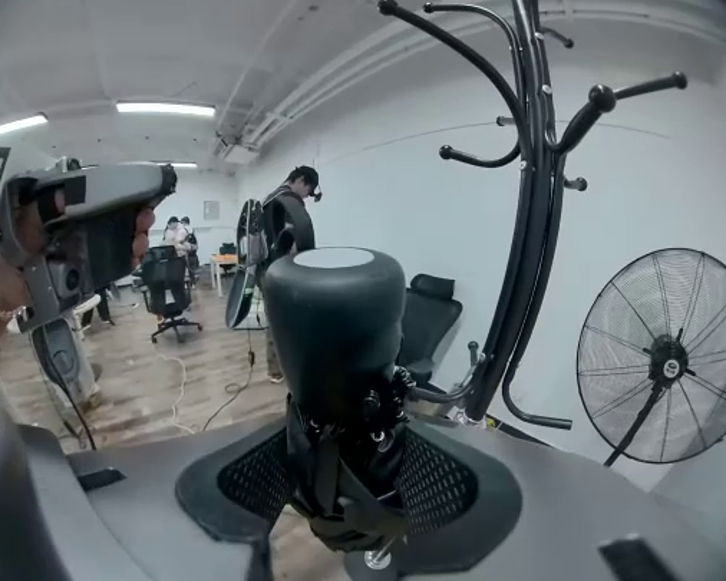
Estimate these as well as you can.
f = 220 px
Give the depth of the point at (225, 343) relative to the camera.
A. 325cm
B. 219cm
B

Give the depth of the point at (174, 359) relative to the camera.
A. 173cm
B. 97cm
A

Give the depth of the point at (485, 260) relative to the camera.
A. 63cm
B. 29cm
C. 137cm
C

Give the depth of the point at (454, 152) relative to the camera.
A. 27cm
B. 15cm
A

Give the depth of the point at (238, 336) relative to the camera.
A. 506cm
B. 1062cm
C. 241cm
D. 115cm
C

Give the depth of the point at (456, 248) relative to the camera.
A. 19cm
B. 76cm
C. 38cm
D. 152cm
D

